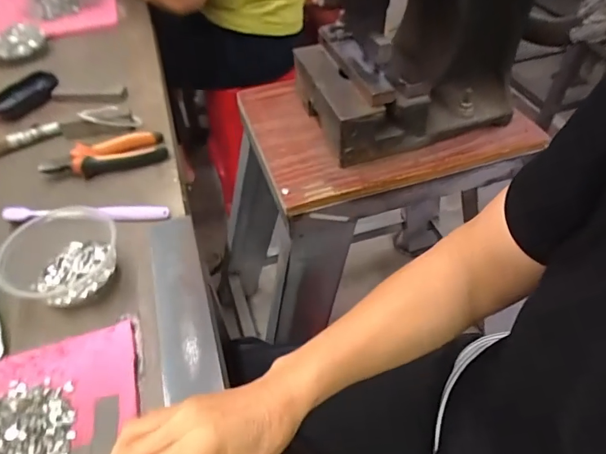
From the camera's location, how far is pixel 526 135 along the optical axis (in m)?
0.615

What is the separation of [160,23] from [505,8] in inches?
31.90

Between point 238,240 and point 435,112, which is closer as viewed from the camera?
point 435,112

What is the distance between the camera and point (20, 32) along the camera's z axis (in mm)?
742

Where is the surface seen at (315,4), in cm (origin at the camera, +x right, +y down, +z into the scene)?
(4.5, -81.0, 155.3)

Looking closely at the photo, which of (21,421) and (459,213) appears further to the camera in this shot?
(459,213)

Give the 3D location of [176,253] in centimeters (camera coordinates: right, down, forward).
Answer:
(-13.2, 2.7, 44.5)

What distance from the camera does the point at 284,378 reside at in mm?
323

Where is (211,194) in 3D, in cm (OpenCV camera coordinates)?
(-32.3, -11.6, 150.0)

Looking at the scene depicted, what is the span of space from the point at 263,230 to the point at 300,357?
0.738 m

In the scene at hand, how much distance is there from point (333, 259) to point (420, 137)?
22.2cm

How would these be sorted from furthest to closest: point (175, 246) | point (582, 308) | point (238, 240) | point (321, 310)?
point (238, 240)
point (321, 310)
point (175, 246)
point (582, 308)

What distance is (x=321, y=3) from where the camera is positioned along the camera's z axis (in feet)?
5.271

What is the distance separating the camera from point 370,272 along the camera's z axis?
1318 millimetres

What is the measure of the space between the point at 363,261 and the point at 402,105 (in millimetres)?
751

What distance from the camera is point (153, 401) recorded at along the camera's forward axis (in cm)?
35.2

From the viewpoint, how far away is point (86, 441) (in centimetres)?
32.4

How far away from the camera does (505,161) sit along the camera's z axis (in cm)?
61.7

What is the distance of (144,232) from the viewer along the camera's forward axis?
482 millimetres

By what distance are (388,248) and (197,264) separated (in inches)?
35.91

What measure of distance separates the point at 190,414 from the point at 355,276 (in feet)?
3.346

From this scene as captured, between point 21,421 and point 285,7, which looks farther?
point 285,7

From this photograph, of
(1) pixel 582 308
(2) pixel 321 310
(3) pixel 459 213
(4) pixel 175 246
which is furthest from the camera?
(3) pixel 459 213
